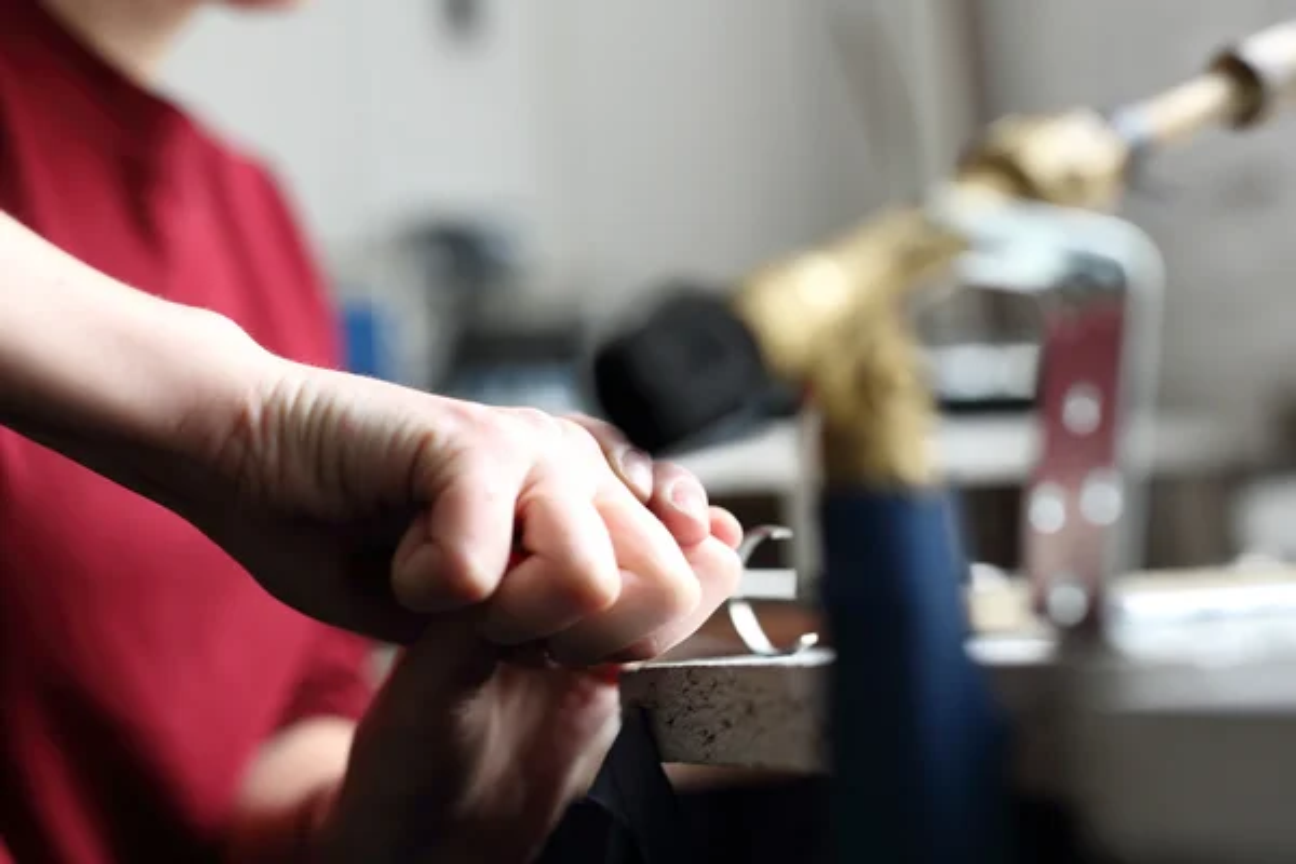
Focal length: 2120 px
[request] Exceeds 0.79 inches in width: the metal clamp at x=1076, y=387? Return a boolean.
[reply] True
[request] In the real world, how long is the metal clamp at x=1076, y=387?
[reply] It measures roughly 5.5 inches.
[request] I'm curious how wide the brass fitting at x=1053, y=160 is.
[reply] I'd estimate 0.9 inches.
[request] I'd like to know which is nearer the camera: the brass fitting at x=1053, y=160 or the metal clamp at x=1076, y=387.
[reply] Looks like the brass fitting.
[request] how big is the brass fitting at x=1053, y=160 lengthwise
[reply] Around 1.8 inches, longest side.
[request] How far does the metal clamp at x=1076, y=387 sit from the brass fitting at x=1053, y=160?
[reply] Estimated: 4.7 inches.
